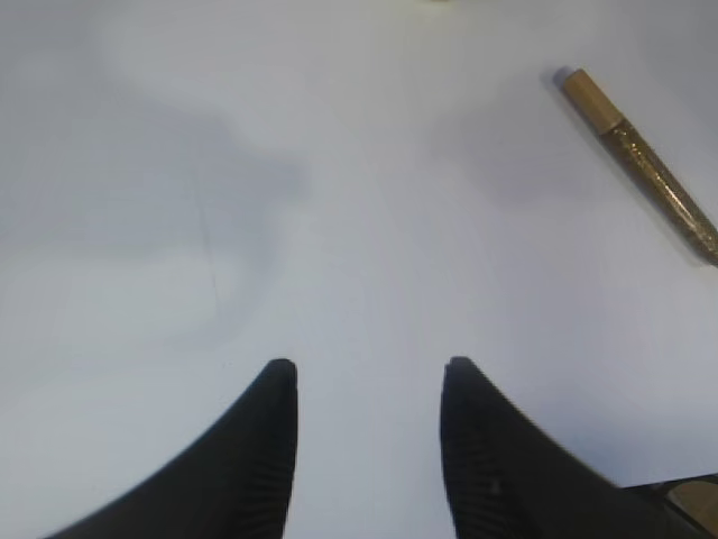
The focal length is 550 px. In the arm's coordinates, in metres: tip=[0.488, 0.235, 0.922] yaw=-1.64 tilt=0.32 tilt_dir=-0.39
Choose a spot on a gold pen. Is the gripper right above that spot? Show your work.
Gold pen: pixel (617, 134)
Spot straight below the gripper: (334, 298)
Gap right in the picture ≈ 0.131 m
Gap up in the picture ≈ 0.077 m
Picture right, in the arm's axes = (cos(yaw), sin(yaw)) = (cos(-1.64), sin(-1.64)) = (-0.069, -0.998)
Picture up, in the arm's axes = (-sin(yaw), cos(yaw)) = (0.998, -0.069)
Move = gap right * picture right + gap up * picture up = 0.131 * (-0.069, -0.998) + 0.077 * (0.998, -0.069) = (0.068, -0.136) m
New position = tip + move = (0.488, 0.235) + (0.068, -0.136) = (0.556, 0.099) m
Length of the move = sqrt(0.068^2 + (-0.136)^2) = 0.152 m
Lined up (within 0.02 m)? 0.152 >= 0.02, so no
